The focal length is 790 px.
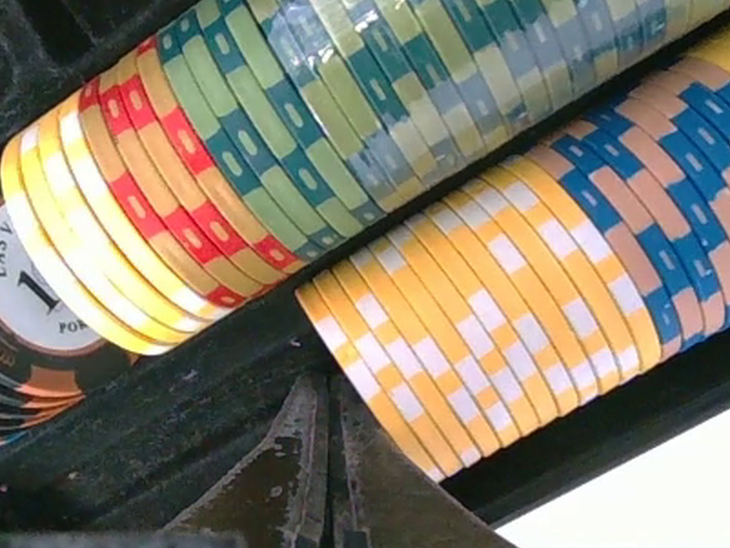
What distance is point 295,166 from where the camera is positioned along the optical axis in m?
0.099

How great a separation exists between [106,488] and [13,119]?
0.083 metres

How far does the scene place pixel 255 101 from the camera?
97mm

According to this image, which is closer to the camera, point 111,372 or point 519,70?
point 519,70

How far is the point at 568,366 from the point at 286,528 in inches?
2.09

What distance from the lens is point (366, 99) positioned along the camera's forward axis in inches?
3.80

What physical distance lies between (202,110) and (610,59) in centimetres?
5.2

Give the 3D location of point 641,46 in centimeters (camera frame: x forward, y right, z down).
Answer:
(10.2, 3.5, -2.9)

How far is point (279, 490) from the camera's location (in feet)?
0.288

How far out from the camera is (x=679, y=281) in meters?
0.107

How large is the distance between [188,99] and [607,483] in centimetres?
12.8

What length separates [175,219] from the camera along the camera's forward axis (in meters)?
0.100

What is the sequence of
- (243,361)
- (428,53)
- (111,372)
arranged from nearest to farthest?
(428,53) → (111,372) → (243,361)

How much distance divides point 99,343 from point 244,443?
0.045 meters

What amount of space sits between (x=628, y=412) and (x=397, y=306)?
45mm

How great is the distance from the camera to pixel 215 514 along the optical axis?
82 mm

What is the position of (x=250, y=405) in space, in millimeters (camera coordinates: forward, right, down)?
(156, -23, 26)

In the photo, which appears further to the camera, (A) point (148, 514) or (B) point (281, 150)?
(A) point (148, 514)

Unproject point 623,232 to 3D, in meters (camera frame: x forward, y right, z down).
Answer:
(0.107, 0.035, -0.006)

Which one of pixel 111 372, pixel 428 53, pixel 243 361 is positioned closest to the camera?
pixel 428 53

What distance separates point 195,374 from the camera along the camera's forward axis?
0.150 meters

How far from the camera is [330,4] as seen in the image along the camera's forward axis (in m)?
0.095

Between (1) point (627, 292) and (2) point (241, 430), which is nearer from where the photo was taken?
(1) point (627, 292)
